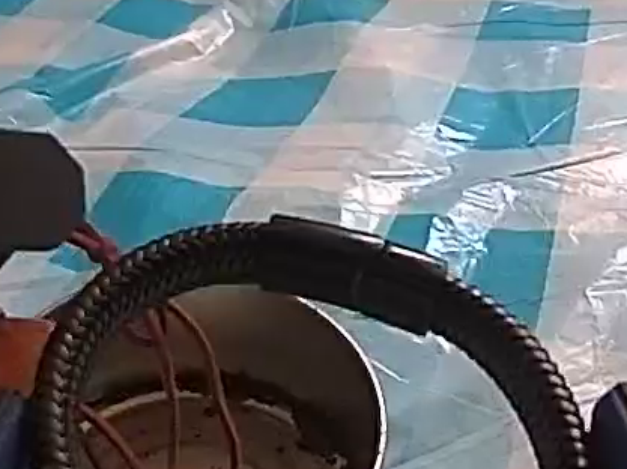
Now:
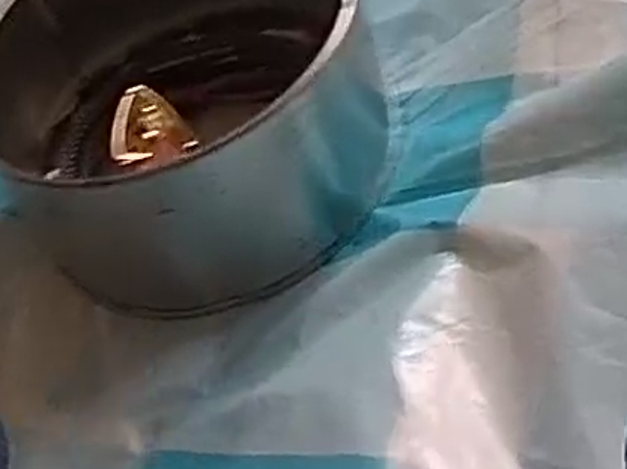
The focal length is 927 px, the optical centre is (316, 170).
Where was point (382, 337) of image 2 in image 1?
out of view
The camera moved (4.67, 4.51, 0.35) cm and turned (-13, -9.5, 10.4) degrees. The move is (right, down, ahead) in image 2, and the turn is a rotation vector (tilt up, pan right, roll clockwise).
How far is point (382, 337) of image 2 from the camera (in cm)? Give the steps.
In image 1: out of view, so can't triangulate
Depth by eye ≈ 18.0 cm
